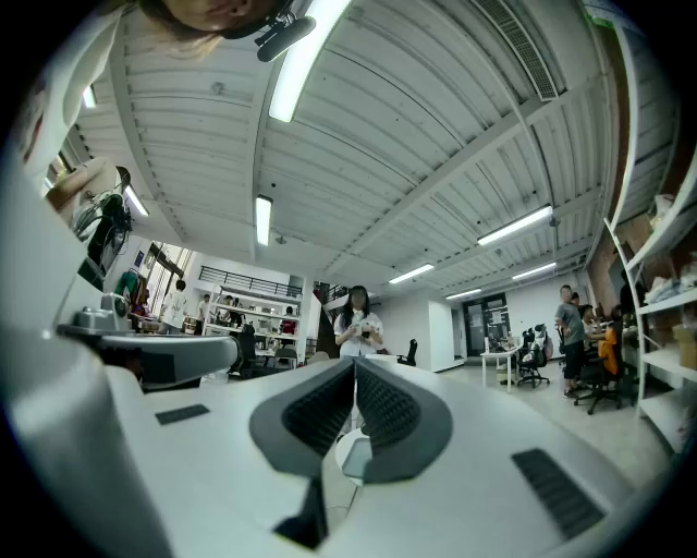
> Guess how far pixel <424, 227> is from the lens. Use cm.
Pixel <424, 227> sits about 272.9 centimeters away.
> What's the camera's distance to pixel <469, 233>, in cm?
I'd say 272.8 centimeters.
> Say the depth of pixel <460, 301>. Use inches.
It's 244.5 inches away.
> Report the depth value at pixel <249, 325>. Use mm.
2630 millimeters, roughly.
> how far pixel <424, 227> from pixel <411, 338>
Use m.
Straight line: 4.138 meters.
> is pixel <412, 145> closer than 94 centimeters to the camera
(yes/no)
no
